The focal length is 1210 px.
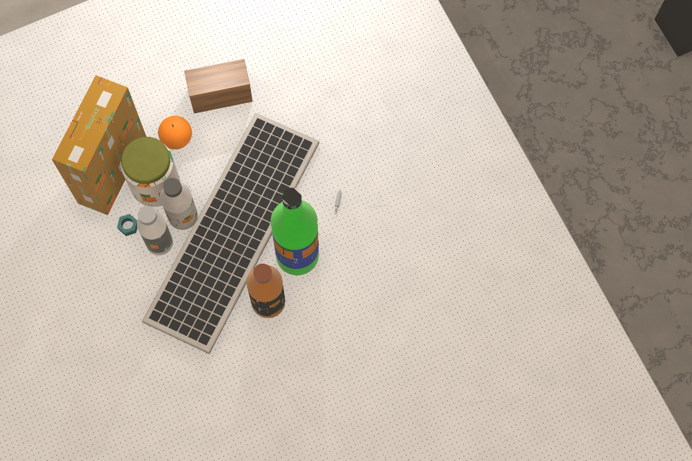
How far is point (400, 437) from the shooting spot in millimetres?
2041

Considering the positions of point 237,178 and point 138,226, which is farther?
point 237,178

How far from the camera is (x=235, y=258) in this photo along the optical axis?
2.119 meters

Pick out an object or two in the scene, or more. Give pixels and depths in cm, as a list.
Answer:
- keyboard (230, 234): 213.4 cm
- nut (125, 220): 214.8 cm

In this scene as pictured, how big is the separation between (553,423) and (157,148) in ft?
2.686

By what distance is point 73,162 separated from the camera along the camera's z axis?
196.3 cm

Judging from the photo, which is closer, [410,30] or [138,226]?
[138,226]

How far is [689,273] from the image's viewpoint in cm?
283.0

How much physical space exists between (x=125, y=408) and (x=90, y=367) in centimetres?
9.5

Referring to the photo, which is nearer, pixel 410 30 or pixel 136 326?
pixel 136 326

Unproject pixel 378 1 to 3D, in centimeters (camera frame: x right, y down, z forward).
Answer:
(6.1, -43.4, 230.0)

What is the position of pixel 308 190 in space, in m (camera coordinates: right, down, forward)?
(-0.068, -0.072, 2.179)

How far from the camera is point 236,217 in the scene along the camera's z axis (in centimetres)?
214.4

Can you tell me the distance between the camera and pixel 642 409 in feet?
6.758

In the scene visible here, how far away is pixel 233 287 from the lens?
210.3 centimetres

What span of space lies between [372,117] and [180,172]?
36.3 cm

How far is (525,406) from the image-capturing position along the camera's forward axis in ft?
6.757

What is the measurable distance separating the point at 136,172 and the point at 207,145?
0.192 meters
